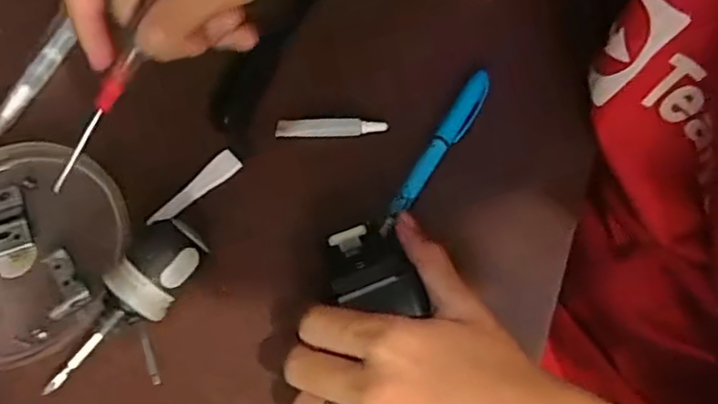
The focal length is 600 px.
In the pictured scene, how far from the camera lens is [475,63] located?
47.6 centimetres

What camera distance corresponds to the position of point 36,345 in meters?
0.335

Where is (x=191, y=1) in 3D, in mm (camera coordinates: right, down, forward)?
(-76, -92, 274)

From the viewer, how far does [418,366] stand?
9.99 inches

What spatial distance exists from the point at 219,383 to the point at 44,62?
24.2cm

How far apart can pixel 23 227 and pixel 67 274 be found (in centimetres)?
4.3

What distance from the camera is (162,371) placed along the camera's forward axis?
33.2cm

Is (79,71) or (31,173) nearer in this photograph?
(31,173)

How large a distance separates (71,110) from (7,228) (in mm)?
94

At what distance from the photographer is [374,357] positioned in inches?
10.07

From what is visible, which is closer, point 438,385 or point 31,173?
point 438,385

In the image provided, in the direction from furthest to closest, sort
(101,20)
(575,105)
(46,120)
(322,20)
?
(575,105) > (322,20) > (46,120) > (101,20)

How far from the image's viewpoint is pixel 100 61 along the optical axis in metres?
0.283

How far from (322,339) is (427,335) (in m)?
0.048

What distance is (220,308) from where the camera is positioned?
1.127 ft

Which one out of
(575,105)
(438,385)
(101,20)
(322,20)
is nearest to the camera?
(438,385)

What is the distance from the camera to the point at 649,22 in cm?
30.2

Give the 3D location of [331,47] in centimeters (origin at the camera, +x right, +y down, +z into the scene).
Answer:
(-2.1, -11.6, 45.4)

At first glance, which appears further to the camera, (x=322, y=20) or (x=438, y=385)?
(x=322, y=20)

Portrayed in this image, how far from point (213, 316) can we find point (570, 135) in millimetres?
315

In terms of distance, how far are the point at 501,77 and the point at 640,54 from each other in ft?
0.562

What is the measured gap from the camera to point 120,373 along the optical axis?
33.0 centimetres

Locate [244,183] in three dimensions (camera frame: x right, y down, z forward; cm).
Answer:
(-7.1, -1.2, 37.2)
